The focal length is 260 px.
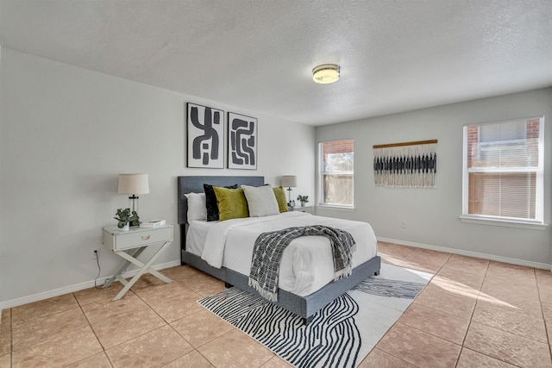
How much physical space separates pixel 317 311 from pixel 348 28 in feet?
7.78

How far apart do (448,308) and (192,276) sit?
9.10ft

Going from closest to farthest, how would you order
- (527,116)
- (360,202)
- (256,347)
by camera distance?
(256,347) → (527,116) → (360,202)

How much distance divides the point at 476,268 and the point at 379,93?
107 inches

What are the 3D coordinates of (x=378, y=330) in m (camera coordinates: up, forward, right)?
(-1.17, 2.10, 0.82)

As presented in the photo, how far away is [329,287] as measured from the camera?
93.1 inches

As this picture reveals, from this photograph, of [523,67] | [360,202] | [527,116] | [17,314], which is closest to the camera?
[17,314]

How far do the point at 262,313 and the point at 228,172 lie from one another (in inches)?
95.0

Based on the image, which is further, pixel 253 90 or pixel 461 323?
pixel 253 90

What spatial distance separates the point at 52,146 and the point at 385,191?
4.97 m

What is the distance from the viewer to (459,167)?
4.14 m

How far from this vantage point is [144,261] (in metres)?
3.36

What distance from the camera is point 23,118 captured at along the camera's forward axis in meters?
2.51

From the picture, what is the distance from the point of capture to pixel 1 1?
5.81 feet

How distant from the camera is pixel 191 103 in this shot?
3727mm

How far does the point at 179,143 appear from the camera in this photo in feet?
12.0

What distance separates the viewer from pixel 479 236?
13.1ft

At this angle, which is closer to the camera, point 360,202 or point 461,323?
point 461,323

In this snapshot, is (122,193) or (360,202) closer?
(122,193)

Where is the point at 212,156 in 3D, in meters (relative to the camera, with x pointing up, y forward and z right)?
(0.42, 4.00, -0.97)

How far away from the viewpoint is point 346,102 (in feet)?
13.4

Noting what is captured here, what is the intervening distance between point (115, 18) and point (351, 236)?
2.79 m

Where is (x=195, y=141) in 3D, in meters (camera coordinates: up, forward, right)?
(0.61, 3.79, -1.16)
